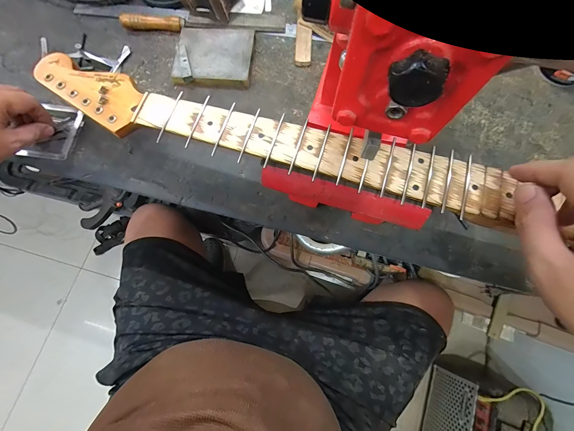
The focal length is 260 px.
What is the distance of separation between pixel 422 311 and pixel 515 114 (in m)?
0.365

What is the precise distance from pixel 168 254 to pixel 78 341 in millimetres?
907

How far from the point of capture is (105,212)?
0.729 m

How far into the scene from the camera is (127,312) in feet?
1.586

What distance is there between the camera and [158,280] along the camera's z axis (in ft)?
1.658

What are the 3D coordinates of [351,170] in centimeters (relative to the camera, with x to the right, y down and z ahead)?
(6.5, -4.6, 26.5)

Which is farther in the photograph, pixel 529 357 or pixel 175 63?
pixel 529 357

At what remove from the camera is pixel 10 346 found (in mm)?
1118

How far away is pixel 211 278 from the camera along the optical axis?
0.529 metres

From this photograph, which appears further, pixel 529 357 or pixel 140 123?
pixel 529 357

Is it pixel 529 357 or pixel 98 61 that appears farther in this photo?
pixel 529 357

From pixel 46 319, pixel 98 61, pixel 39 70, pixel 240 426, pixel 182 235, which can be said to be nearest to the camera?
pixel 240 426

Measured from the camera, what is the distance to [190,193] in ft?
1.190

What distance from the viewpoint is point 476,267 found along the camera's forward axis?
1.069 feet

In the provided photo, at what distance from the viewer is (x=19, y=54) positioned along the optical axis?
42.8 cm

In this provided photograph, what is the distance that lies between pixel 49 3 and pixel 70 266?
110.4cm

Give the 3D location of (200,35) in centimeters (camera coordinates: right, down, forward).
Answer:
(-13.7, -28.5, 41.3)

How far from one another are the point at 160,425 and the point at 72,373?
3.713ft

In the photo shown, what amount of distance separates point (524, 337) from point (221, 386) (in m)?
1.002

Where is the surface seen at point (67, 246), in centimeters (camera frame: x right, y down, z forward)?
(-98.9, 13.8, 117.3)

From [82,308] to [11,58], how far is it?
3.246 feet

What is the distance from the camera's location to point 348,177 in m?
0.264

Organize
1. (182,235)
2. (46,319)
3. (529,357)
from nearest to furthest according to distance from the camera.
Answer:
(182,235) → (529,357) → (46,319)
